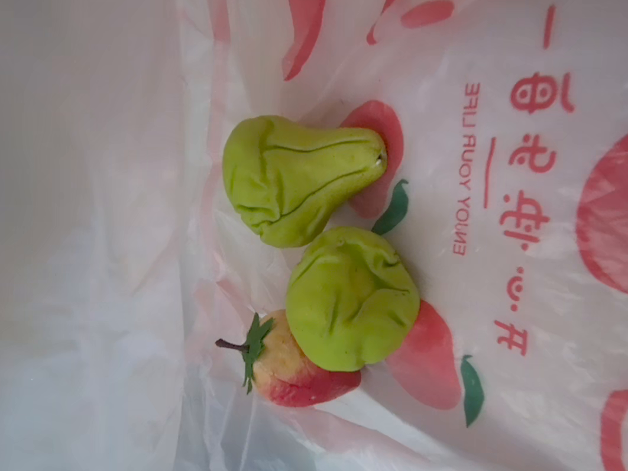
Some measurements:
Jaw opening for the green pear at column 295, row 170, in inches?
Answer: ~2.6 inches
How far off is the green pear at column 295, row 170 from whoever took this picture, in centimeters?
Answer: ~18.3 centimeters
